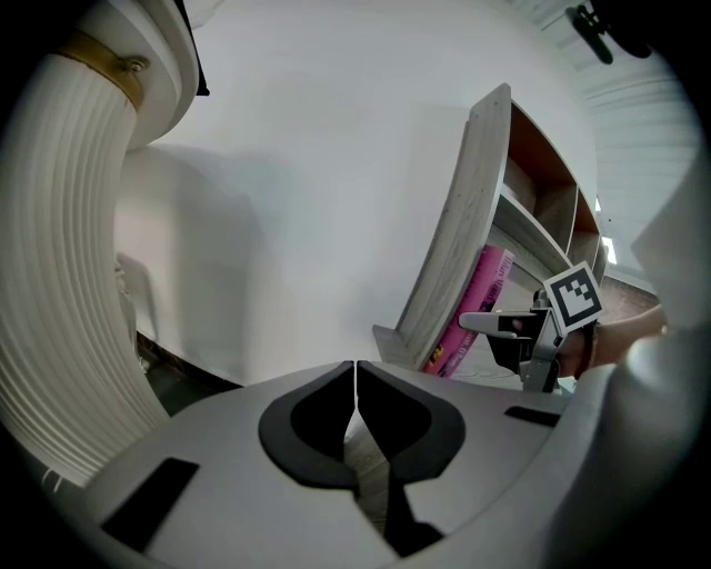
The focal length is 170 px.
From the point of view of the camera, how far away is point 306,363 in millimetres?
419

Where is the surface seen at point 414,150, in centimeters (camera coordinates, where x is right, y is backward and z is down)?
(12.7, -28.7, -27.4)

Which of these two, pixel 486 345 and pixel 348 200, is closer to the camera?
pixel 348 200

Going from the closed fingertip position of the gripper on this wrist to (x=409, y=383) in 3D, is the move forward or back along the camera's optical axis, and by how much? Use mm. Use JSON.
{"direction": "back", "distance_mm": 38}

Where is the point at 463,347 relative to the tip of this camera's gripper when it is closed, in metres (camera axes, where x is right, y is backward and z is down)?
(0.162, -0.114, 0.050)

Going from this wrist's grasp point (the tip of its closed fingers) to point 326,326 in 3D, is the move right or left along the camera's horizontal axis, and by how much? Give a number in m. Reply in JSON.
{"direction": "left", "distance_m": 0.075}

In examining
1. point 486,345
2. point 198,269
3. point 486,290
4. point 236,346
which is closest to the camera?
point 486,290

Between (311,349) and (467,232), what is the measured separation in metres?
0.428

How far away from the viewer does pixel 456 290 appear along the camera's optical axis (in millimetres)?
245

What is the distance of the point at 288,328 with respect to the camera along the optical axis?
0.385 m

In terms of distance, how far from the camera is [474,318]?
19.7cm

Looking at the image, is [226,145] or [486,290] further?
[226,145]

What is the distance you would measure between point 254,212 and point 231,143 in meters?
0.175

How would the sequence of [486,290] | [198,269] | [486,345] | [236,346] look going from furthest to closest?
1. [486,345]
2. [236,346]
3. [198,269]
4. [486,290]

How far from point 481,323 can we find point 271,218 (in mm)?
404

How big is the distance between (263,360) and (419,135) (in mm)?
676

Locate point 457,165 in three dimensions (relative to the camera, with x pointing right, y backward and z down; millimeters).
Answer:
(230, -296, -260)

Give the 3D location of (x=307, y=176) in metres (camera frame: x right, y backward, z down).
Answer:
(-0.093, -0.293, -0.207)

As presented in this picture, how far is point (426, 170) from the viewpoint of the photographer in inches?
11.86

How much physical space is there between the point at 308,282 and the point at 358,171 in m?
0.252

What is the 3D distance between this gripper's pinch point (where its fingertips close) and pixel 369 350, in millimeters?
335

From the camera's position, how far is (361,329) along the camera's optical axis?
1.306 feet

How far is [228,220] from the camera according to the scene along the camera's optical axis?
0.994ft

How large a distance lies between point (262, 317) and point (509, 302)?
70.6 centimetres

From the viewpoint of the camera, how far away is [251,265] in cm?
33.6

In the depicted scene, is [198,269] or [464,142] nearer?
[464,142]

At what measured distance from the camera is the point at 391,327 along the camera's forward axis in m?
0.401
